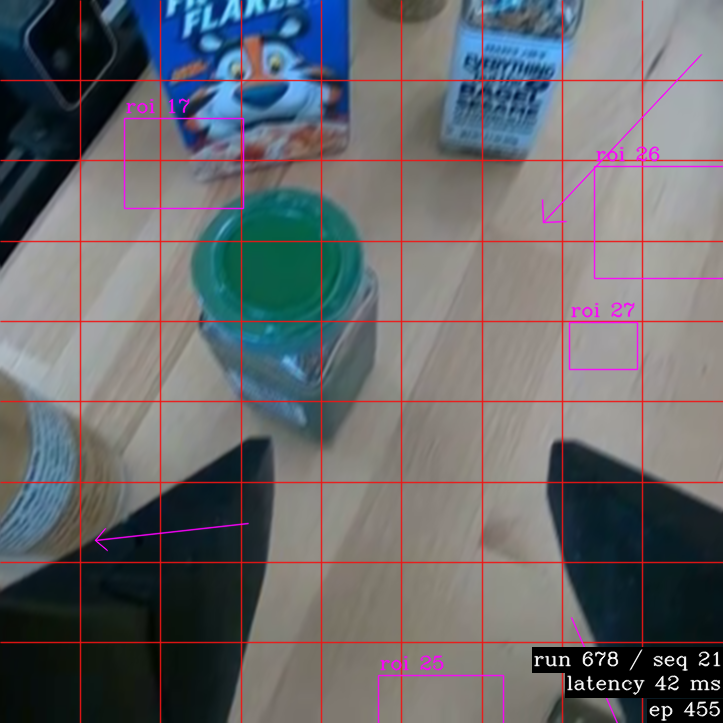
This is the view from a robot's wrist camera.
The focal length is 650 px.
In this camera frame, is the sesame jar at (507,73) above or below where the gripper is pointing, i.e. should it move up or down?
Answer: Up
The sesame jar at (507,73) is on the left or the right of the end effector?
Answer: Right
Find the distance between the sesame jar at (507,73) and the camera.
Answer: 250 mm
